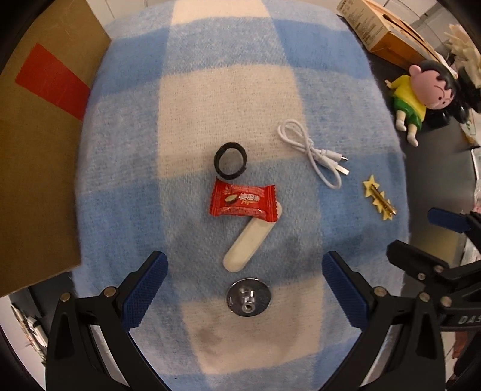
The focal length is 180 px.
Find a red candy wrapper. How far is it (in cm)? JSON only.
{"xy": [236, 200], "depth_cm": 12.8}
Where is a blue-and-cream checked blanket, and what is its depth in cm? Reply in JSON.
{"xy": [192, 76], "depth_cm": 13.9}
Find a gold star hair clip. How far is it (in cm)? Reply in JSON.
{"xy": [383, 204], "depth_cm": 15.1}
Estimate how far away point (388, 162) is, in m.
0.157
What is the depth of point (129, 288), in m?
0.067
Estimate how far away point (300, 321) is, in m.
0.142
